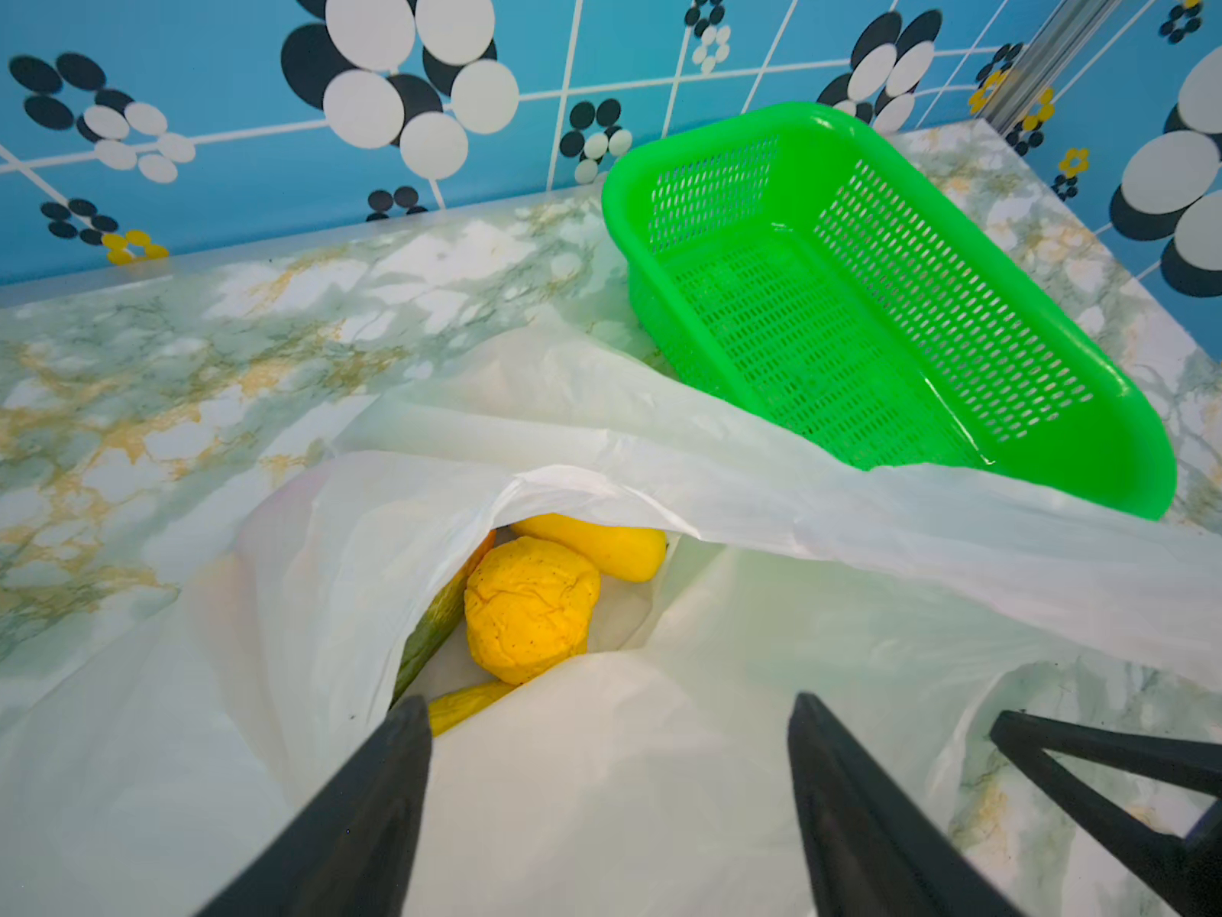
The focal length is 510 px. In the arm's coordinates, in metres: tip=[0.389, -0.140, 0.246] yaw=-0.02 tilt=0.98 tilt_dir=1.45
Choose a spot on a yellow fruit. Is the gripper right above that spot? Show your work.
Yellow fruit: pixel (531, 597)
Spot straight below the gripper: (549, 727)
Error right in the picture ≈ -0.011 m
Error up in the picture ≈ 0.054 m
Picture right, in the arm's axes = (cos(yaw), sin(yaw)) = (cos(-0.02), sin(-0.02)) = (1.000, -0.020)
Picture up, in the arm's axes = (-sin(yaw), cos(yaw)) = (0.020, 1.000)
Move = error right * picture right + error up * picture up = -0.011 * (1.000, -0.020) + 0.054 * (0.020, 1.000) = (-0.010, 0.054) m
Target = tip + move = (0.389, -0.140) + (-0.010, 0.054) = (0.379, -0.086) m
Length of the move = sqrt((-0.010)^2 + 0.054^2) = 0.055 m
Lined up (within 0.02 m)? 0.055 >= 0.02, so no
